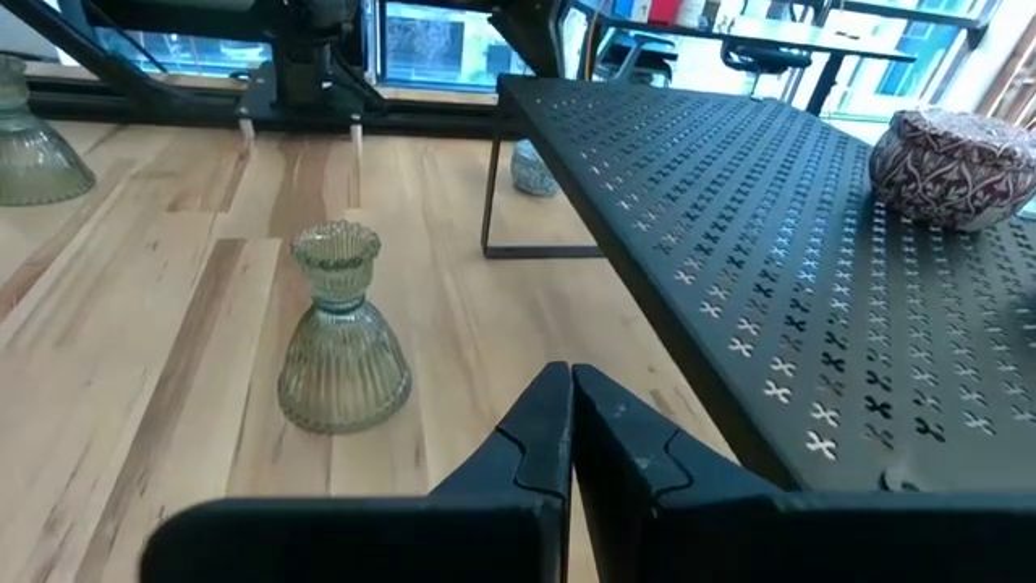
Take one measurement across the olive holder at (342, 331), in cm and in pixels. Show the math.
Actual size ≈ 10.5 cm
Edge pixels: (344, 221), (344, 433)
Size in pixels = 433 - 221 = 212 px
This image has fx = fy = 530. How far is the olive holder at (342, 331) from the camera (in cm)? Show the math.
Distance from the camera = focal length * actual size / size in pixels = 530 * 10.5 / 212 = 26.2 cm
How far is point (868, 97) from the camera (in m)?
3.532
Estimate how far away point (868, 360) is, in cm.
14.1
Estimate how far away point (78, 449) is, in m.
0.235
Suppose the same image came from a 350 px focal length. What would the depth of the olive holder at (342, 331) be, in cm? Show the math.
Distance from the camera = focal length * actual size / size in pixels = 350 * 10.5 / 212 = 17.3 cm
